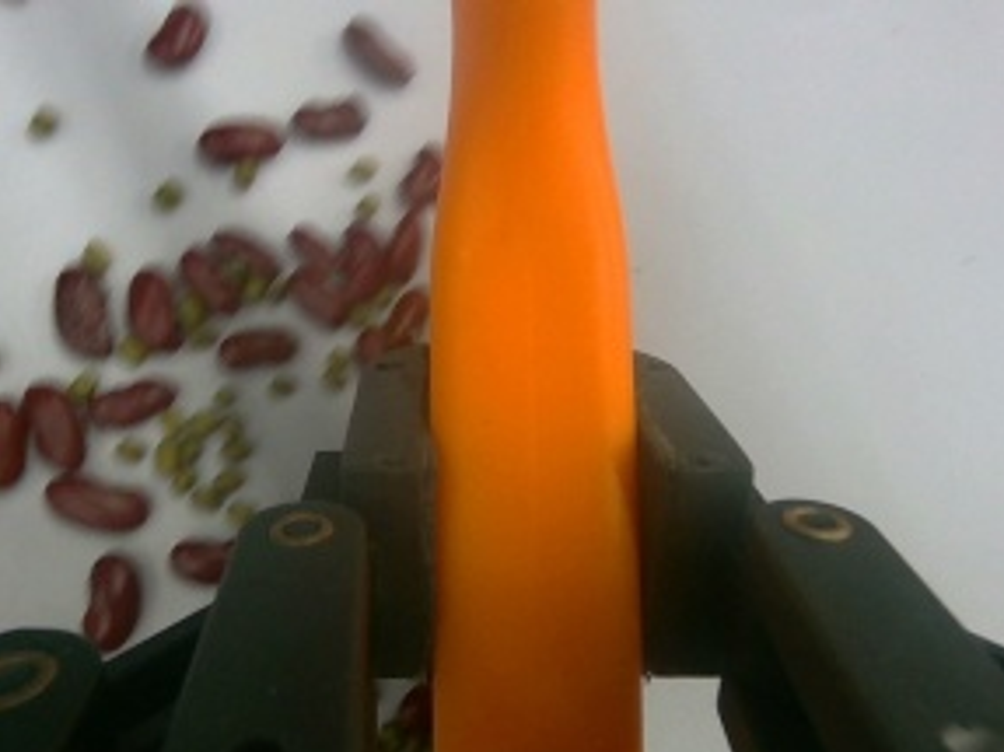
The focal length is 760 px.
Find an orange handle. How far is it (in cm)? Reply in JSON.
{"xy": [536, 655], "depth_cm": 6.6}
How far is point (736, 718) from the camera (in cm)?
7.1
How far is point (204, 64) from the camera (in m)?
0.154
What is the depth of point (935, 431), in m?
0.204
